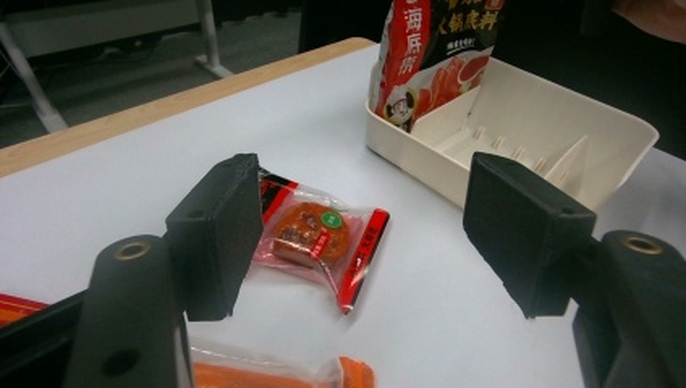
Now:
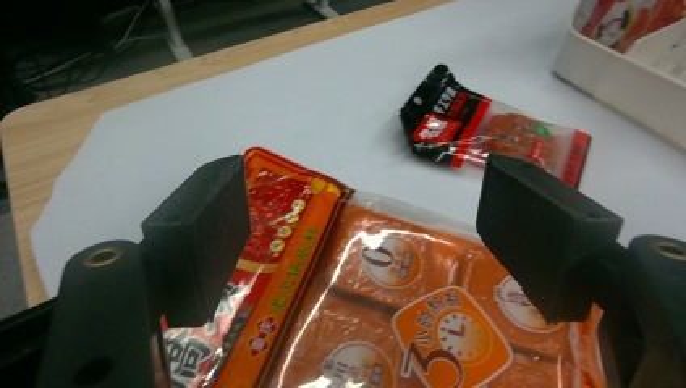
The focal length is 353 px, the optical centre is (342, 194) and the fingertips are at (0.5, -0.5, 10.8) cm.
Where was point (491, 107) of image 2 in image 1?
[291, 195]
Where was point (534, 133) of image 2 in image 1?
[323, 224]
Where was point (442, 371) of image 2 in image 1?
out of view
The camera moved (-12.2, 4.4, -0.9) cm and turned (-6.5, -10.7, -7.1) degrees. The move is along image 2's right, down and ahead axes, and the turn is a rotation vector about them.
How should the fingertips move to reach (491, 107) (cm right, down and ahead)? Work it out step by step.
In image 1: (291, 195)
Lens distortion: small
With the camera's turn undone = (291, 195) rotated by (6.5, 10.7, 7.1) degrees = (360, 153)
Parallax in x = 360 - 491 = -131 px
Pixels from centre = 360 - 342 = 18 px
Depth = (focal length × move right - pixels from centre × move ahead) / parallax = (353 × (-12.2) - 18 × (-0.9)) / (-131) = (-4306.6 - (-16.2)) / (-131) = -4290.4 / (-131) = 32.8 cm
Right of the camera = (x - centre x) × depth / focal length = (491 - 342) × 32.8 / 353 = 13.8 cm
Down from the camera = (y - centre y) × depth / focal length = (107 - 194) × 32.8 / 353 = -8.1 cm
From the fingertips = (right, down, depth) - fingertips = (13.8, -8.1, 32.8) - (0.5, -0.5, 10.8) = (13.3, -7.6, 22.0) cm
Between the fingers? no
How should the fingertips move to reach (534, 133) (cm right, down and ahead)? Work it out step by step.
In image 1: (323, 224)
Lens distortion: small
With the camera's turn undone = (323, 224) rotated by (6.5, 10.7, 7.1) degrees = (388, 185)
Parallax in x = 388 - 534 = -146 px
Pixels from centre = 388 - 342 = 46 px
Depth = (focal length × move right - pixels from centre × move ahead) / parallax = (353 × (-12.2) - 46 × (-0.9)) / (-146) = (-4306.6 - (-41.4)) / (-146) = -4265.2 / (-146) = 29.2 cm
Right of the camera = (x - centre x) × depth / focal length = (534 - 342) × 29.2 / 353 = 15.9 cm
Down from the camera = (y - centre y) × depth / focal length = (133 - 194) × 29.2 / 353 = -5.0 cm
From the fingertips = (right, down, depth) - fingertips = (15.9, -5.0, 29.2) - (0.5, -0.5, 10.8) = (15.4, -4.5, 18.4) cm
Between the fingers? no
